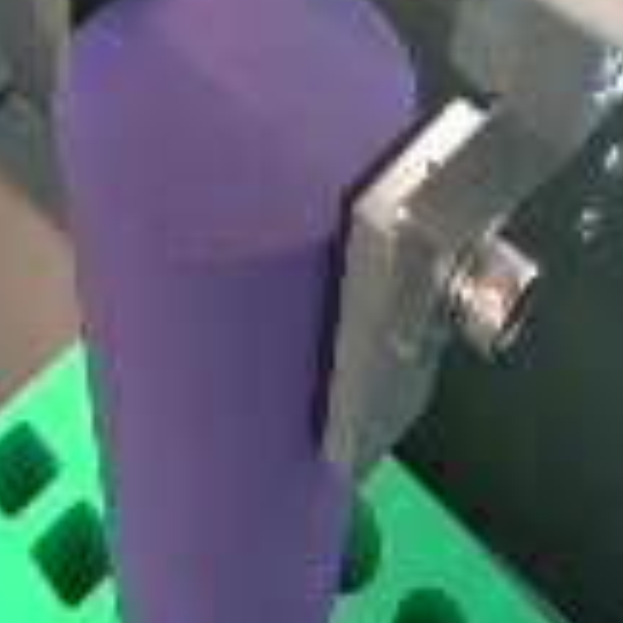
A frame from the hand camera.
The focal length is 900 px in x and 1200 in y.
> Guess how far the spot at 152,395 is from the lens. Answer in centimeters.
approximately 12.9 centimeters
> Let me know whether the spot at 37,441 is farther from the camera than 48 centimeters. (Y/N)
N
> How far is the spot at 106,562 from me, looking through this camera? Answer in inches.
approximately 14.1 inches
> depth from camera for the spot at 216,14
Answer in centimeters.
approximately 13.5 centimeters
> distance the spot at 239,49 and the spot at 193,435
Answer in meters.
approximately 0.042 meters
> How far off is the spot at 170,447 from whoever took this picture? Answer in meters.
approximately 0.135 meters
